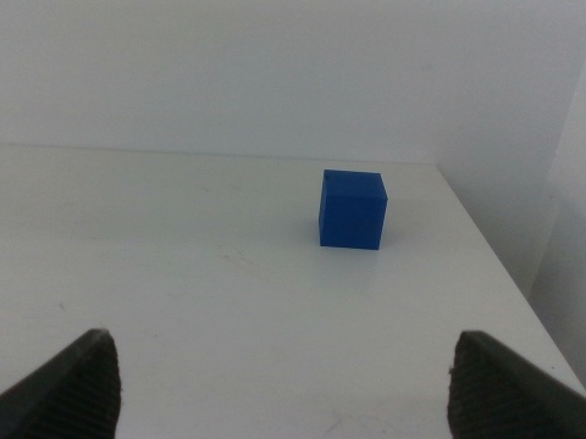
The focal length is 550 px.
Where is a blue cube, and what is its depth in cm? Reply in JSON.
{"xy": [353, 209], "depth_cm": 45.1}
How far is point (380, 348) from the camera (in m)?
0.36
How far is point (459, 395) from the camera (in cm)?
11.4
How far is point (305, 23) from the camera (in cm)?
58.1
